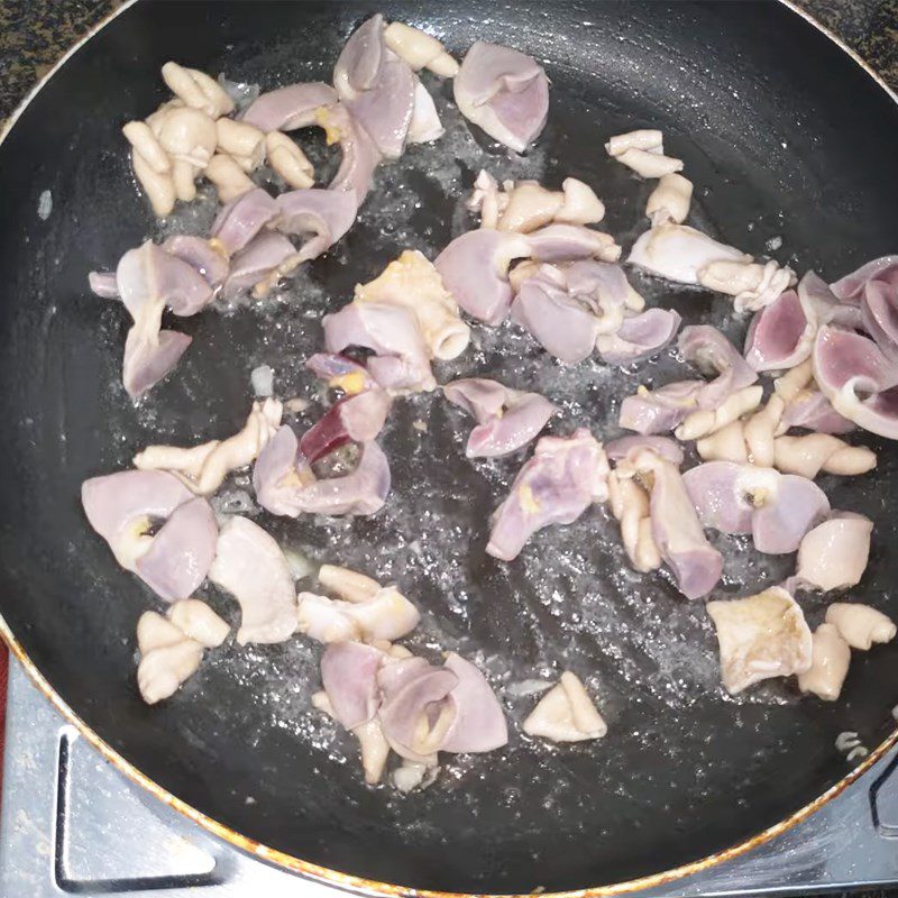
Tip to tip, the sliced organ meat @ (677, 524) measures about 0.050 m.
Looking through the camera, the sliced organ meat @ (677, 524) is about 0.507 m away.
